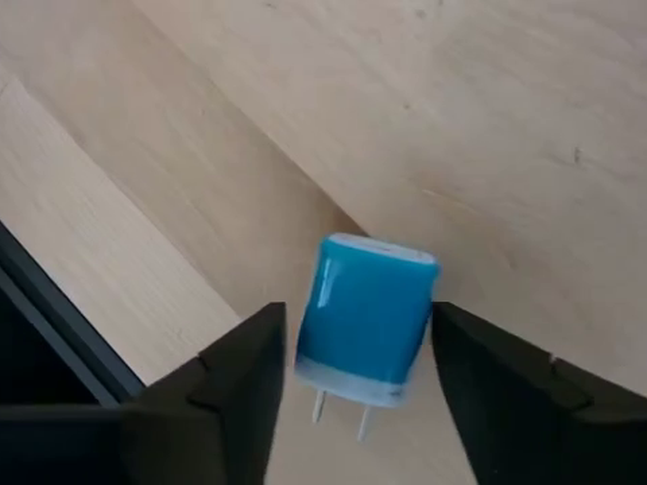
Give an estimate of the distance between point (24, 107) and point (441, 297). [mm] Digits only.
149
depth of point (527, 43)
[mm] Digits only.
108
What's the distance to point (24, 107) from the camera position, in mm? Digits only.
147
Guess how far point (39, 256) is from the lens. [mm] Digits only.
153
